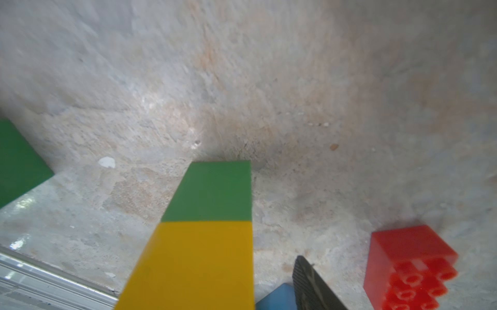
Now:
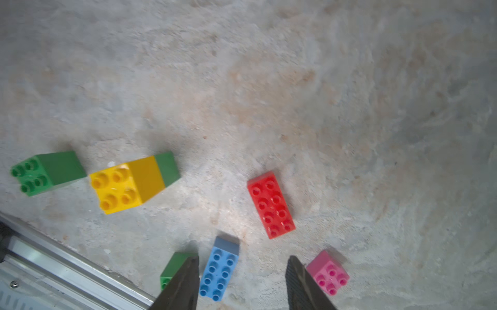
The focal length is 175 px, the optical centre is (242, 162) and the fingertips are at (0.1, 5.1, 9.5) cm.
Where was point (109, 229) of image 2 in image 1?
[111, 253]
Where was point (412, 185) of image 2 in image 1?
out of view
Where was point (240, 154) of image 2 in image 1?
[389, 192]
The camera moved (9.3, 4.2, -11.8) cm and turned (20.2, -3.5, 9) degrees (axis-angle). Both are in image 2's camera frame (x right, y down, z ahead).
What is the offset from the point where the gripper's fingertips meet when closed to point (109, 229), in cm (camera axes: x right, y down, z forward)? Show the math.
Match in image 1: (111, 253)
Lens distortion: small
Corrected for the turn = (111, 253) rotated by (-20.2, 3.5, -9) degrees = (112, 374)
Parallax in y = 374 - 229 = 145 px
Pixels from centre = 374 - 162 = 212 px
Depth = (focal length * move down - pixels from centre * move ahead) / parallax = (175 * 4.2 - 212 * (-11.8)) / 145 = (735 - (-2501.6)) / 145 = 3236.6 / 145 = 22.3 cm
Right of the camera ≈ -17.0 cm
Down from the camera ≈ 7.9 cm
Offset = (right, down, depth) - fingertips = (-17.0, 7.9, 22.3) - (0.1, 5.1, 9.5) = (-17.1, 2.8, 12.8) cm
Is that point where the fingertips would close? no
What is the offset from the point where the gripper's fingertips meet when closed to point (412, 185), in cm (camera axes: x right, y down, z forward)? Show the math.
Match in image 1: out of view, so can't triangulate
Depth ≈ 19.9 cm
Right of the camera ≈ 19.5 cm
Down from the camera ≈ 2.4 cm
Offset = (right, down, depth) - fingertips = (19.5, 2.4, 19.9) - (0.1, 5.1, 9.5) = (19.4, -2.7, 10.4) cm
Is that point where the fingertips would close? no
